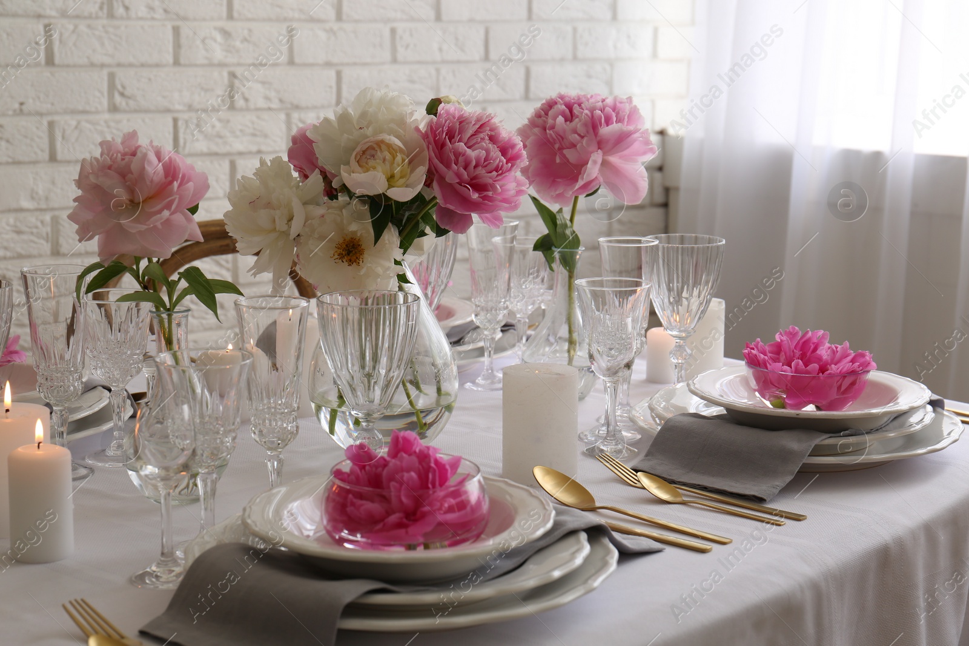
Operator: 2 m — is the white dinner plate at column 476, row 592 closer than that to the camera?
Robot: yes
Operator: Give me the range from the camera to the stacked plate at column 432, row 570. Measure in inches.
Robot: ~34.1 in
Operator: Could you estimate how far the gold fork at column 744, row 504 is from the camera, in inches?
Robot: ~41.2 in
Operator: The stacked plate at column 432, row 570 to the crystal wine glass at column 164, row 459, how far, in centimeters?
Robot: ~18.6 cm
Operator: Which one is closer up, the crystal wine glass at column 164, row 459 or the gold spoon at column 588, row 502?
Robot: the crystal wine glass
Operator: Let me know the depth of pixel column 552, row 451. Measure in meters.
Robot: ~1.101 m
